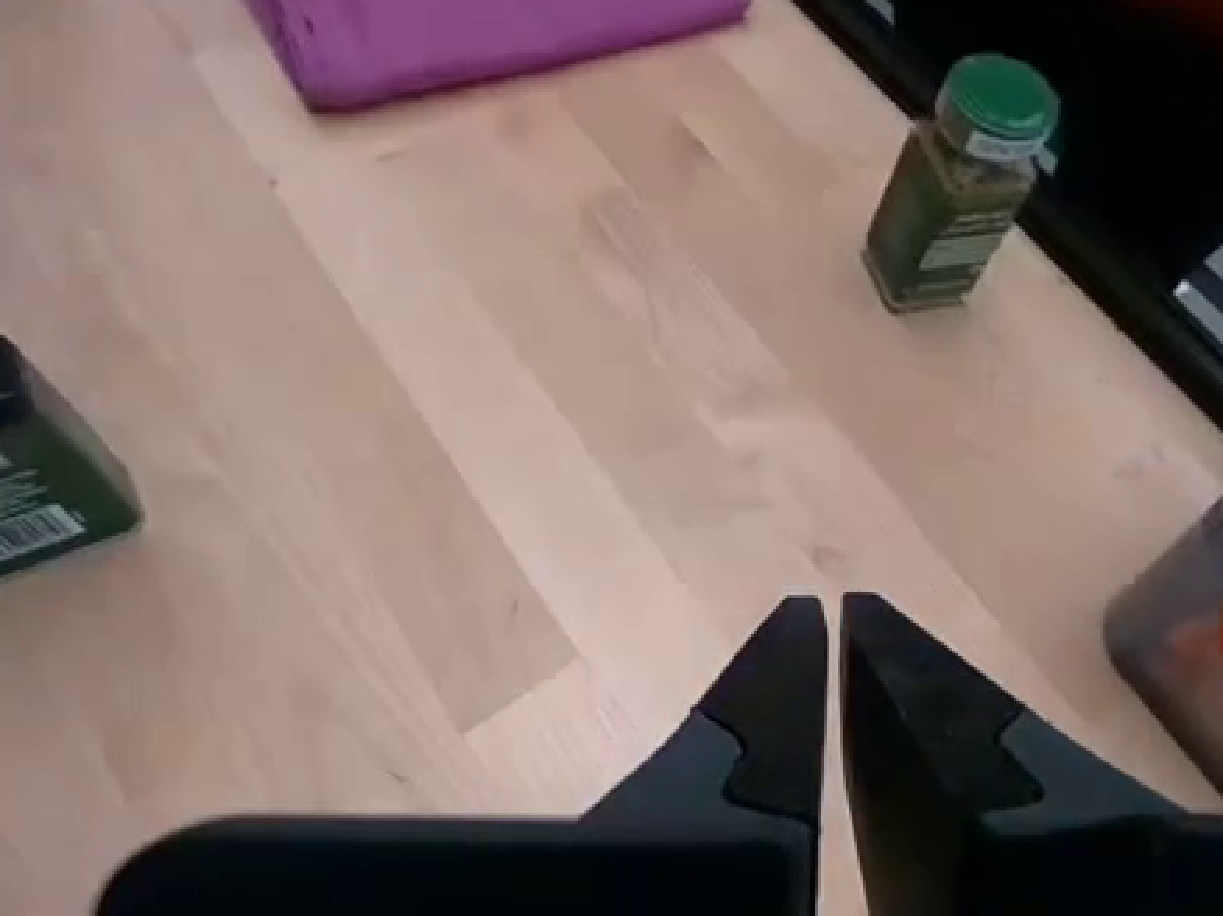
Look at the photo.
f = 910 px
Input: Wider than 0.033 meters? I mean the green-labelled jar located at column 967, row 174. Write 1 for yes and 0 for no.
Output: 1
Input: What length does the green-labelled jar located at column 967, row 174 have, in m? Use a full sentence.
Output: The true length of the green-labelled jar located at column 967, row 174, not its pixel size, is 0.112 meters.
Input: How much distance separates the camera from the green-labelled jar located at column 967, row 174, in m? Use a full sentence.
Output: The distance between the lens and the green-labelled jar located at column 967, row 174 is 0.348 meters.
